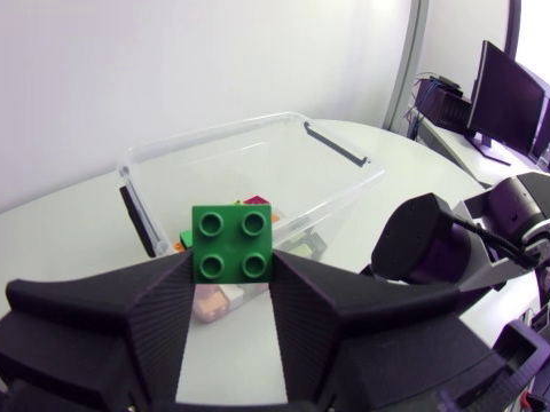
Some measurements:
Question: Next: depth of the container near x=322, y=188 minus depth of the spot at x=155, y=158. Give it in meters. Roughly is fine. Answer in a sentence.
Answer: Taking the spot at x=155, y=158 as the reference, the container near x=322, y=188 is farther away by 0.12 meters.

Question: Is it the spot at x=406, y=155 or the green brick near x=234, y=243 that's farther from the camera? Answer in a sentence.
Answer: For the spot at x=406, y=155 versus the green brick near x=234, y=243, the deeper object is the spot at x=406, y=155.

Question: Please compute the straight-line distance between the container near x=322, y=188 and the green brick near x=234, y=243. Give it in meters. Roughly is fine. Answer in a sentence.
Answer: The container near x=322, y=188 and the green brick near x=234, y=243 are 0.32 meters apart.

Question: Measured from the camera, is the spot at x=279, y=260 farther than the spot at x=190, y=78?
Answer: no

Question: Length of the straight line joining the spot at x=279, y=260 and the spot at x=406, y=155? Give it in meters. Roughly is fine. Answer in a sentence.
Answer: Measured point to point, the spot at x=279, y=260 and the spot at x=406, y=155 are 0.85 meters apart.

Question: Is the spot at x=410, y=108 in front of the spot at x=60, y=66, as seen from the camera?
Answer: no

